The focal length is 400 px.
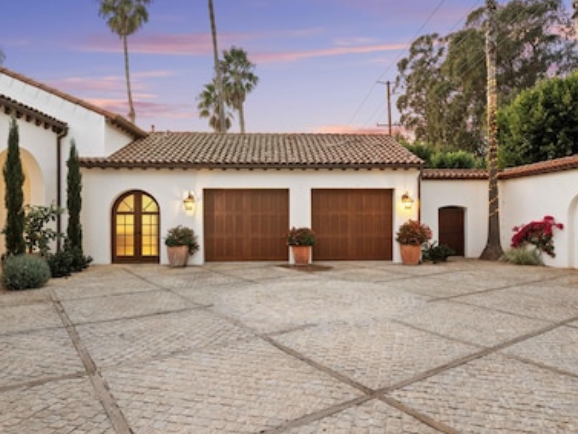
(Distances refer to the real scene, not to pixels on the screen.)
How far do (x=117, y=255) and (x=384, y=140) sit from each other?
11.7 metres

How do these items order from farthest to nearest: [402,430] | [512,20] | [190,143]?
1. [512,20]
2. [190,143]
3. [402,430]

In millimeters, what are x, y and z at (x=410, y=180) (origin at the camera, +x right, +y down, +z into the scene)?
(4394, -1331, 14278)

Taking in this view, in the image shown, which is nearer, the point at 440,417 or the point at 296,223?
the point at 440,417

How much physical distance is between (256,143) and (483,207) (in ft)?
31.7

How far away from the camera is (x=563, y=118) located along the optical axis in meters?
14.9

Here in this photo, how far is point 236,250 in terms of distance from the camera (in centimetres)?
1444

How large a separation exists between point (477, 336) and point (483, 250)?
1040cm

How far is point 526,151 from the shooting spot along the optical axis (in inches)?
630

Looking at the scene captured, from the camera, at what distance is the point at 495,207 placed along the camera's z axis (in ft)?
47.1

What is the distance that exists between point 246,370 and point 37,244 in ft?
30.4

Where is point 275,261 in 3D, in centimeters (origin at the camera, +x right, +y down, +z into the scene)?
(-47, 159, 1435)

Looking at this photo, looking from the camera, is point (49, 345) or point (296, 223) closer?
point (49, 345)

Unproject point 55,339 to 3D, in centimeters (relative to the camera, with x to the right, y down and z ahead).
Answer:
(-324, 171, 568)

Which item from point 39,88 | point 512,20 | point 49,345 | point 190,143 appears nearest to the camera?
point 49,345

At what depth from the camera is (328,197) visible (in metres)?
14.5

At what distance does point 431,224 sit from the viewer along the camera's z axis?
1560cm

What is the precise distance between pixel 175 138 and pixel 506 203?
13.9 m

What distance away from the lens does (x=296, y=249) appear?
44.9 feet

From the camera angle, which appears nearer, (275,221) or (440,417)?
(440,417)

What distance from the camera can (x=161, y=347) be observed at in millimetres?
5264

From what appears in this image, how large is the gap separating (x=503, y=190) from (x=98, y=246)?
597 inches

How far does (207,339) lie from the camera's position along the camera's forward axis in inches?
219
